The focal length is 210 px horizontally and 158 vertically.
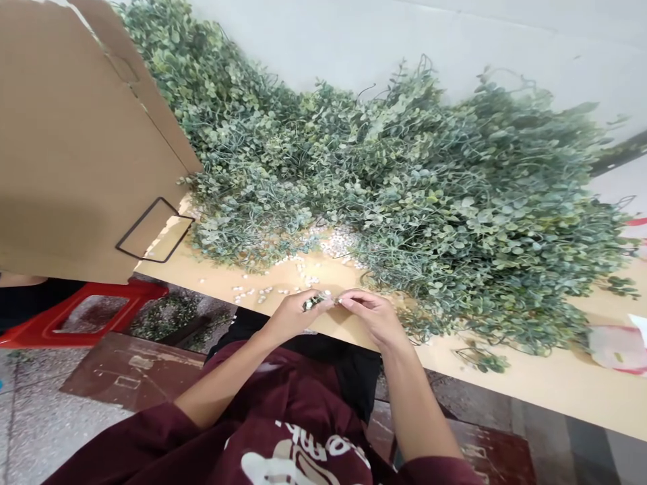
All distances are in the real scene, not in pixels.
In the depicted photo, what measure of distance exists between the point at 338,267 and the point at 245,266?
0.638 ft

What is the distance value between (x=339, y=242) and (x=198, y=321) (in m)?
0.951

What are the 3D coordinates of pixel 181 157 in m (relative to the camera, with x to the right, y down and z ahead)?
(-0.280, -0.221, 0.390)

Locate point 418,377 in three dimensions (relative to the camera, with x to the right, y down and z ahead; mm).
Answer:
(138, 268, 337)

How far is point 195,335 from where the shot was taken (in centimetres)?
93.6

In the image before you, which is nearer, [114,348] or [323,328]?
[323,328]

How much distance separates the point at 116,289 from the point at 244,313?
1.994 feet

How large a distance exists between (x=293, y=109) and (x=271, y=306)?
0.565 meters

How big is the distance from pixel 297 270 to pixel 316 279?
4.6 cm

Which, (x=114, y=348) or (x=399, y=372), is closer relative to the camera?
(x=399, y=372)

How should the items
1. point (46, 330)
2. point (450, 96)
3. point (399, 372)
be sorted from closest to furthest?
point (399, 372) < point (450, 96) < point (46, 330)

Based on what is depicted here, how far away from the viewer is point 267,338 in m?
0.324

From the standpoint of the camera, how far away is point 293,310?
337 millimetres

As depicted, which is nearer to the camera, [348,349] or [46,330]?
[348,349]

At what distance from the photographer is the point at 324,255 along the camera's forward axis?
1.544ft

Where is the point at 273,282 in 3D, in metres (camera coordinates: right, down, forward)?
(-0.101, 0.108, 0.417)

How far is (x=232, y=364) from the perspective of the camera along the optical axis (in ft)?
0.992

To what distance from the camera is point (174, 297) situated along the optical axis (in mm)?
1030

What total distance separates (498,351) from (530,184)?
0.385m

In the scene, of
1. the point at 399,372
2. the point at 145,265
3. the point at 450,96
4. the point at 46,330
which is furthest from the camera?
the point at 46,330

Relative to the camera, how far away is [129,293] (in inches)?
31.12

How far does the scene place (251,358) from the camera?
1.026 feet

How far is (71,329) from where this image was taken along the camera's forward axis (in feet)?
3.011
